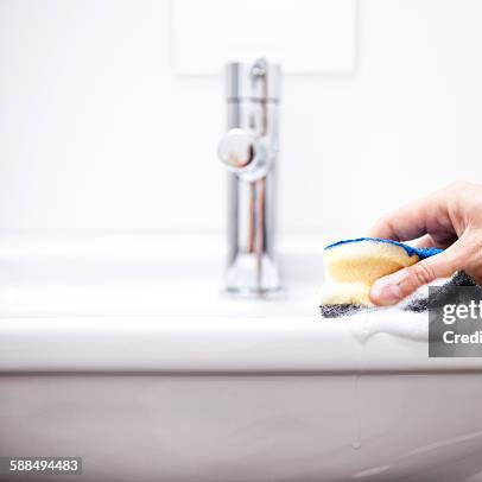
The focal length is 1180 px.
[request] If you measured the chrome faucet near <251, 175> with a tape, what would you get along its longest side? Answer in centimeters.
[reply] around 17.0 centimeters
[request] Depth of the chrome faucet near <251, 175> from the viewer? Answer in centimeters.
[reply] around 85.2 centimeters
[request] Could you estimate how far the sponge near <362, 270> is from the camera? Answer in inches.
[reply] around 25.5 inches
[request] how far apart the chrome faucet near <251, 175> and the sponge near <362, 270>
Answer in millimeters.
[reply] around 230 millimeters
